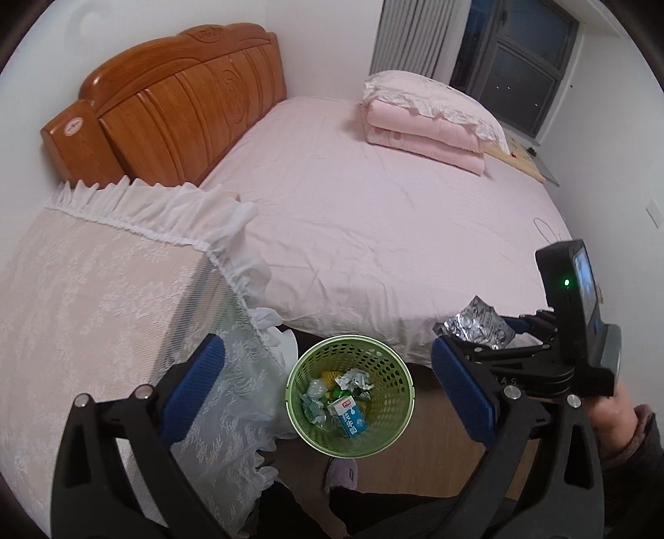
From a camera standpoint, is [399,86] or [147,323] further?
[399,86]

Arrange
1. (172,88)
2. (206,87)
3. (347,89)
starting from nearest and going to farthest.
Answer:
1. (172,88)
2. (206,87)
3. (347,89)

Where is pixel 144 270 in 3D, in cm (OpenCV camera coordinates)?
(-22.6, 0.0, 25.8)

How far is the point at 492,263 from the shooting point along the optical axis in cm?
75.2

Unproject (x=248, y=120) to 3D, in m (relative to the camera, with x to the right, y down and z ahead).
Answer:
(-0.387, -0.741, 1.062)

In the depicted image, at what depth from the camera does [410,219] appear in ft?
2.702

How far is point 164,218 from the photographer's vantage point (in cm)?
29.2

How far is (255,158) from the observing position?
95.0 centimetres

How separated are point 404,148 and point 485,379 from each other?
123.4 cm

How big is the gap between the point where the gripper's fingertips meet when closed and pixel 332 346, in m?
0.447

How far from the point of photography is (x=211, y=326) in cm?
30.2

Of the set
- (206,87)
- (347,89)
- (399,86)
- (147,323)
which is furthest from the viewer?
(347,89)

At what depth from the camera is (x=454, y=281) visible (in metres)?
0.687

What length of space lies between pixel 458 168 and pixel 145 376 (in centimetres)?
140.0

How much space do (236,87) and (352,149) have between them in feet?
1.988

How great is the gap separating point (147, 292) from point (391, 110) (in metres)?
1.113

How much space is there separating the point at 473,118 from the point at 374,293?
0.980 metres

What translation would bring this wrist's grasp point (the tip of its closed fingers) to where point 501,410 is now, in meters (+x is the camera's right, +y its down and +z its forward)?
(0.060, 0.014, -0.068)

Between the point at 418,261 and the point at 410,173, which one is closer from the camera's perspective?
the point at 418,261

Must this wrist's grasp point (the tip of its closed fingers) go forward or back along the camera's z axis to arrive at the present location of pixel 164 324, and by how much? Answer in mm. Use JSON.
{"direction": "forward", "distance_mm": 94}

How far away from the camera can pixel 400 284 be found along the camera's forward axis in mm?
663

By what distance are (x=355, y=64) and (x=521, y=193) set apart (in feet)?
4.279

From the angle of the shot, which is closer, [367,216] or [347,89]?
[367,216]

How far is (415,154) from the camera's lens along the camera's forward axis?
44.04 inches

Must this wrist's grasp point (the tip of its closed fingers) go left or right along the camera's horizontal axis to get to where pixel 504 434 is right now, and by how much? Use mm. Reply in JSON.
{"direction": "right", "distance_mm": 52}

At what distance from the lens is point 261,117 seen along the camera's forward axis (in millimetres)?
1186

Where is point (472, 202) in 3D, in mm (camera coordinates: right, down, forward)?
(628, -295, 951)
